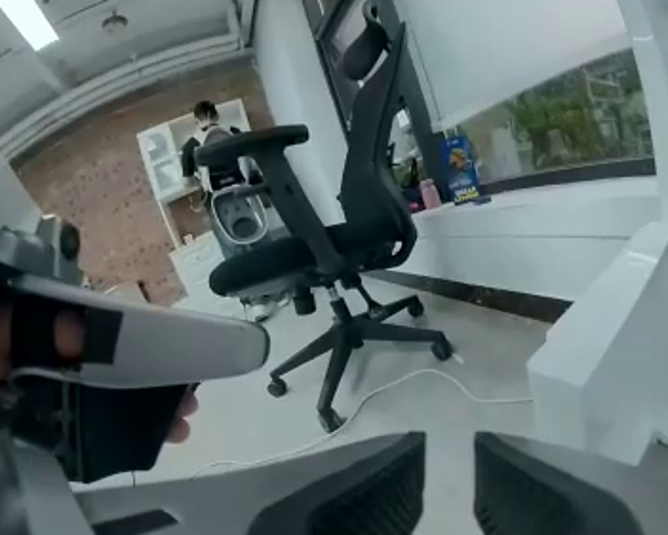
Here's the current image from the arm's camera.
Q: Tell me how far into the scene the surface at x=252, y=86 sits, measured from the camera.
A. 629.4 cm B. 1287.9 cm C. 307.6 cm
A: C
Q: Tell me how far into the scene the surface at x=510, y=383 sits, measured from the camera.
A. 34.2 cm B. 57.5 cm
A: B
Q: Tell me how far into the scene the surface at x=311, y=398 sits, measured from the camera.
A. 65.0 cm B. 96.5 cm
A: B
Q: Tell me how far into the scene the surface at x=187, y=227 sits, measured from the camera.
A. 505.0 cm B. 181.6 cm C. 302.8 cm
A: C
Q: Tell me how far into the scene the surface at x=482, y=305 sits, measured from the camera.
A. 146.3 cm B. 100.4 cm
A: B
Q: Tell me how far into the scene the surface at x=623, y=63 sits, measured from the camera.
A. 46.6 cm B. 87.7 cm
A: A
Q: Estimate the distance from the camera to the surface at x=491, y=99.
A. 99.9 cm B. 168.7 cm C. 59.1 cm
A: A
Q: Calculate the distance from the surface at x=491, y=99 to the surface at x=482, y=305.
A. 29.7 cm B. 17.3 cm C. 88.2 cm D. 51.2 cm
A: C
